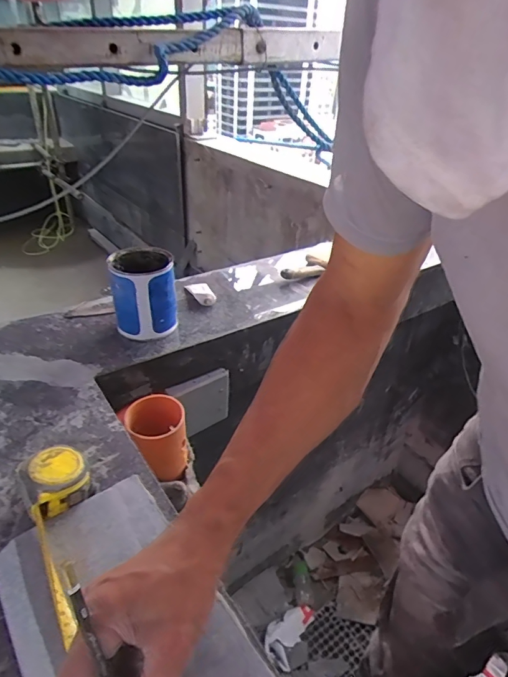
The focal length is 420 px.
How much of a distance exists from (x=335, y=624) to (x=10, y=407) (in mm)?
1356

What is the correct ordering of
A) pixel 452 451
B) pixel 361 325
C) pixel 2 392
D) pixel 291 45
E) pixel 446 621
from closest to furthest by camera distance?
pixel 361 325 < pixel 446 621 < pixel 452 451 < pixel 2 392 < pixel 291 45

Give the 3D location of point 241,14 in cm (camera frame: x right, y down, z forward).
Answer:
(-3.3, -83.7, 108.0)

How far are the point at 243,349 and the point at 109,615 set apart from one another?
524 mm

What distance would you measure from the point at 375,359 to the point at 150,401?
356mm

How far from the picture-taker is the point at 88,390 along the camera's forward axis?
58.6 centimetres

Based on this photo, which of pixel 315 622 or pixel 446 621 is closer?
pixel 446 621

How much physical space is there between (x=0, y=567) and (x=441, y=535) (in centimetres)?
44.7

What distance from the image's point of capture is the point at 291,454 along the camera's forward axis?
1.137ft

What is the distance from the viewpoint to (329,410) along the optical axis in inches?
14.09

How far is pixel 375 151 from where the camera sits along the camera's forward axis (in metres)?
0.148

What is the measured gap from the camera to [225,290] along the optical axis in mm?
846

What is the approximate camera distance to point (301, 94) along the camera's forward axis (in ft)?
4.305

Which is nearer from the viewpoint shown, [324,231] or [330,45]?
[330,45]

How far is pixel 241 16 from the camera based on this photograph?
1.079 m

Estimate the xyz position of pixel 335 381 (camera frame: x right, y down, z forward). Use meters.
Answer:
(0.069, 0.036, 0.357)

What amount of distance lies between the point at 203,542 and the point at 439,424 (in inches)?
58.19

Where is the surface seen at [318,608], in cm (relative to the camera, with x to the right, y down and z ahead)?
(22.3, 93.4, 144.6)

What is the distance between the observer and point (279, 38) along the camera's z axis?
1.166 m

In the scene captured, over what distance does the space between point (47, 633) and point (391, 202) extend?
402 mm

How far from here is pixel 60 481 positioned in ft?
1.321

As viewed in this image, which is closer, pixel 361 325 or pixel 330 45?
pixel 361 325

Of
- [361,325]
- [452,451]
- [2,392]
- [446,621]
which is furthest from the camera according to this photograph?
[2,392]
